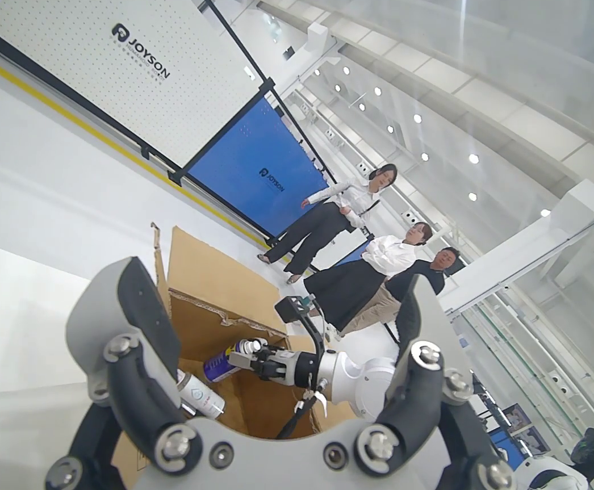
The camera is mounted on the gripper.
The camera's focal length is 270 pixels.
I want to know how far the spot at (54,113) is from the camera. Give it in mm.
Somewhere near 1563 mm.
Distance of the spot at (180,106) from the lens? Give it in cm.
That's 203.9 cm.
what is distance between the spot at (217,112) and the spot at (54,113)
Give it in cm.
Best guess: 108.7 cm.
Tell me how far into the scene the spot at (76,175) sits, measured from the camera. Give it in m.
It's roughly 1.423 m from the lens.
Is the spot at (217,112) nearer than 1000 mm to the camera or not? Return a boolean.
false
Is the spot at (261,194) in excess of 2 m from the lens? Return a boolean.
true
